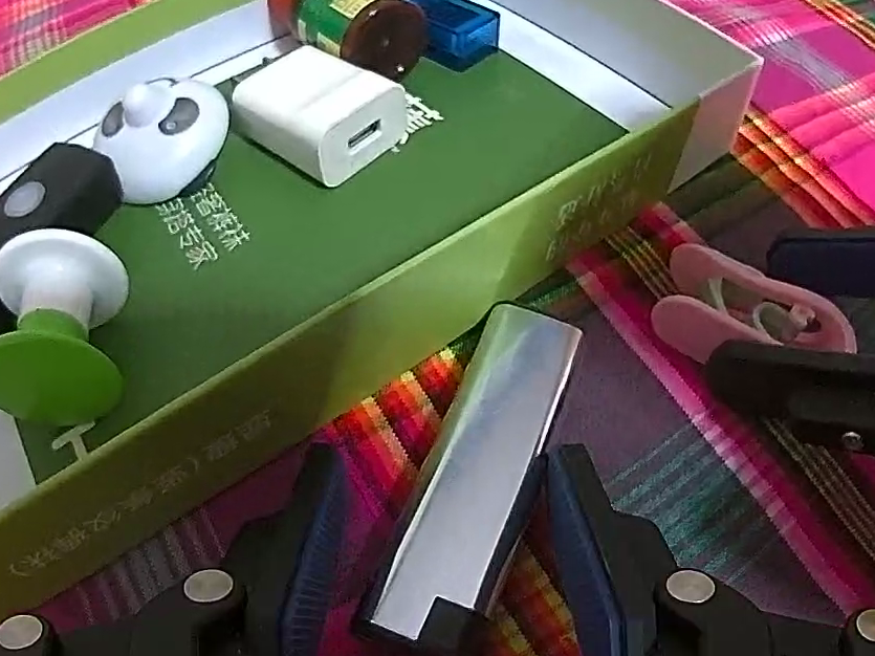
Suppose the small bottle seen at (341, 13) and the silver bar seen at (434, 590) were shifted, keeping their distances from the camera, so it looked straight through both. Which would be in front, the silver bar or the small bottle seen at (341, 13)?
The silver bar.
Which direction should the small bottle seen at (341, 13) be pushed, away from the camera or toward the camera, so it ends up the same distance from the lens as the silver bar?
Toward the camera.
